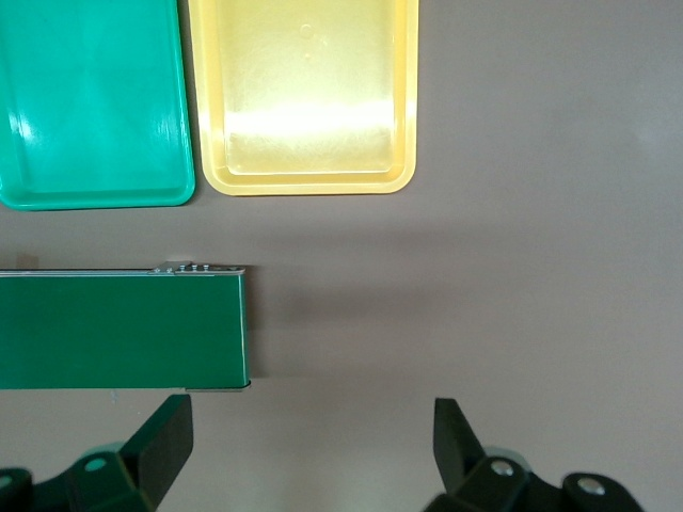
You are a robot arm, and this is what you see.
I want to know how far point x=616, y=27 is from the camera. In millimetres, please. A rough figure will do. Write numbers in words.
Five hundred five millimetres.
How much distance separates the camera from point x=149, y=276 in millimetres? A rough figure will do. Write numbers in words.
Four hundred ninety-five millimetres.
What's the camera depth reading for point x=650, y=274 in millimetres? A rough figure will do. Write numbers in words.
Five hundred seventy-one millimetres.
